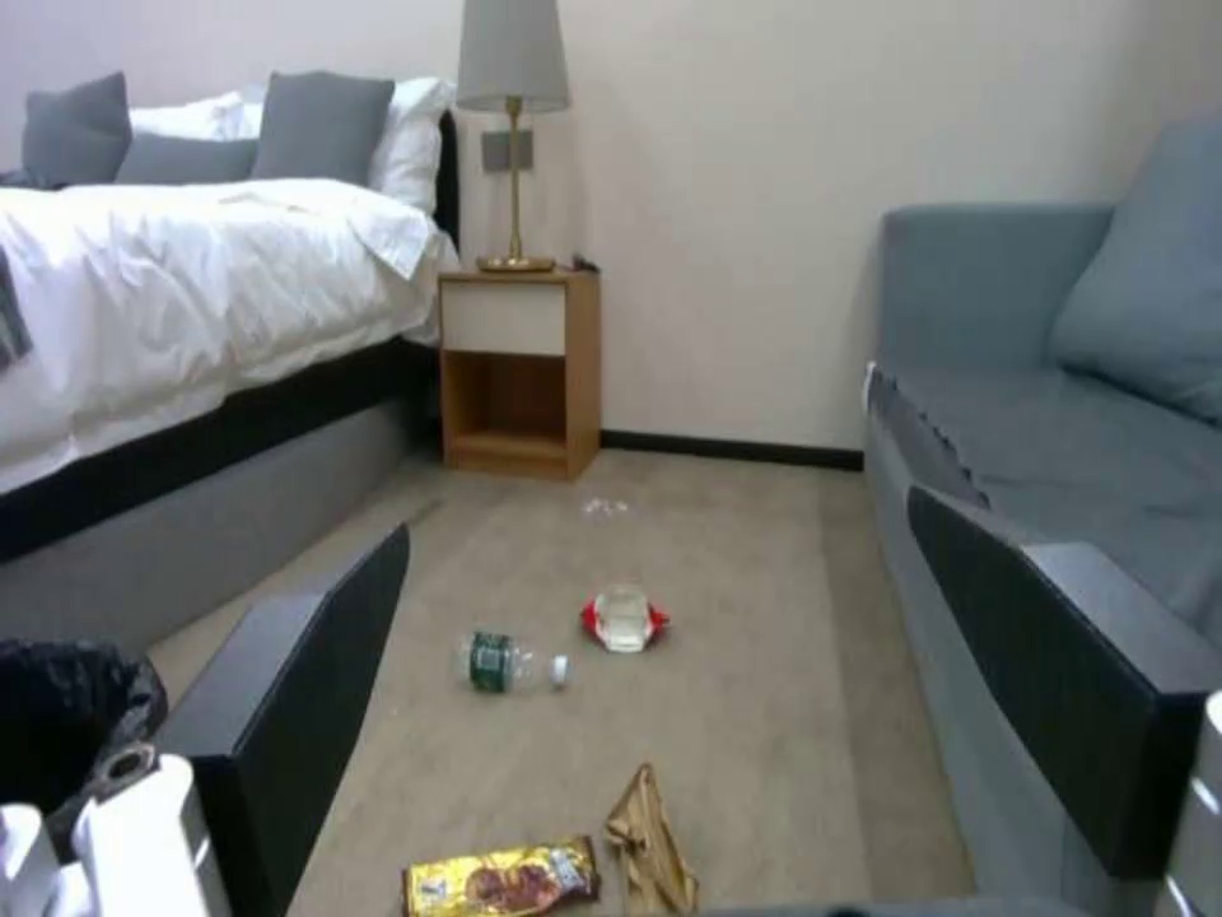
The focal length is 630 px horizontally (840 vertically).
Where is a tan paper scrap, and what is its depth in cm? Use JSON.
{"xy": [651, 833], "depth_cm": 67.9}
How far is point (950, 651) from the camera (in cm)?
75.3
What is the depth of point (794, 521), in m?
1.569
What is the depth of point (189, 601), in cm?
111.2
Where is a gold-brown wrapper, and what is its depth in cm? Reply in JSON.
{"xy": [502, 878], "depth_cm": 66.7}
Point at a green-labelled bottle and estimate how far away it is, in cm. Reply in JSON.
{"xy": [505, 665], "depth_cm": 95.4}
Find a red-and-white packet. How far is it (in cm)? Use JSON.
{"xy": [628, 624], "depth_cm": 107.6}
